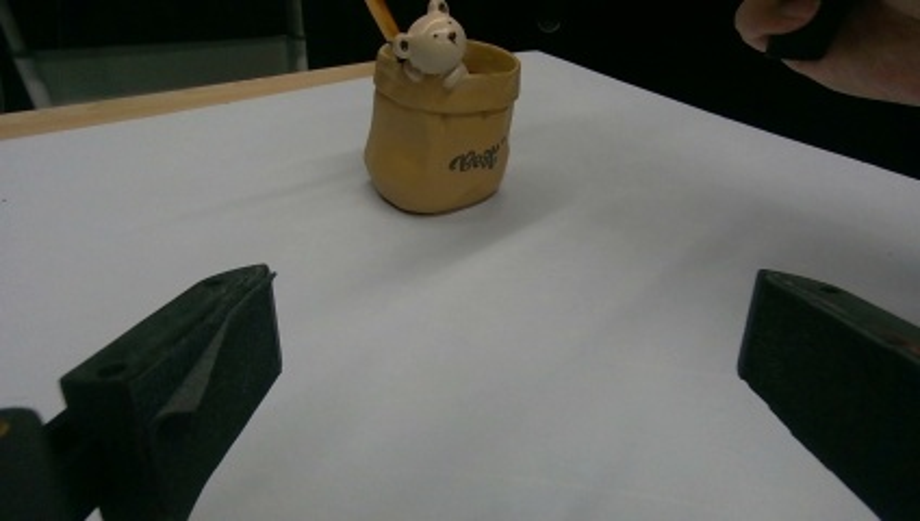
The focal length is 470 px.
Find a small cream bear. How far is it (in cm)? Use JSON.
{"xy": [432, 40], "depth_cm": 20.5}
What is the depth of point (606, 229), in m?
0.280
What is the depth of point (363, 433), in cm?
15.9
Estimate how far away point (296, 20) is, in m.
1.573
